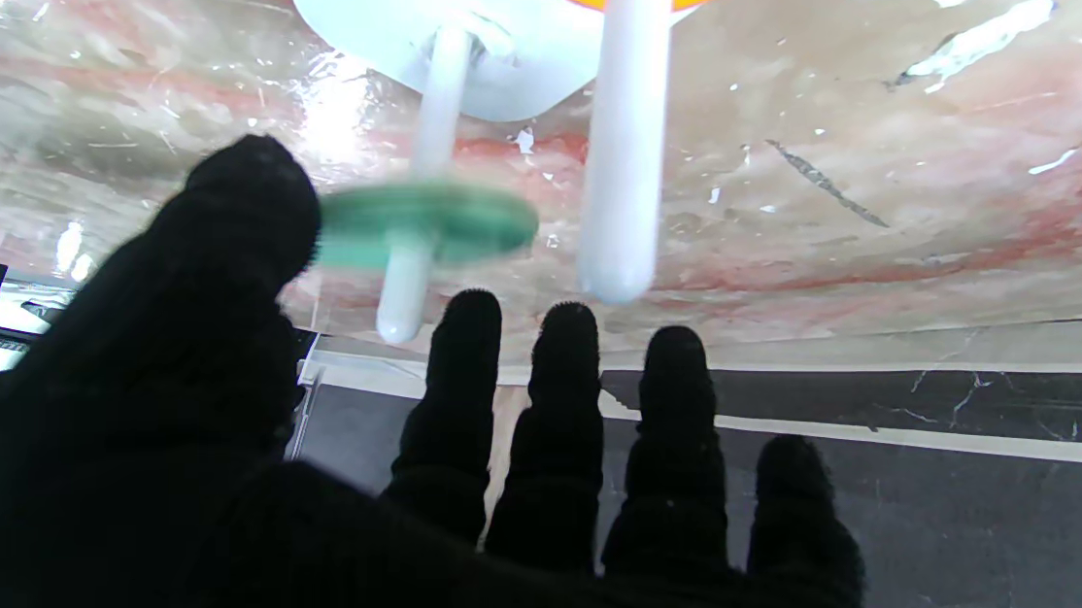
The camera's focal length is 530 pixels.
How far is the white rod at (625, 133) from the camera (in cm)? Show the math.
True size ≈ 1.0 cm
Endpoints: (589, 131), (663, 136)
Apparent size = sqrt((663 - 589)^2 + (136 - 131)^2) = 74 px
Distance from the camera = focal length * true size / apparent size = 530 * 1.0 / 74 = 7.2 cm
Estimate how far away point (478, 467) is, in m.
0.14
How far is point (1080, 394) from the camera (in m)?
0.35
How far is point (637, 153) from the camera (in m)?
0.07
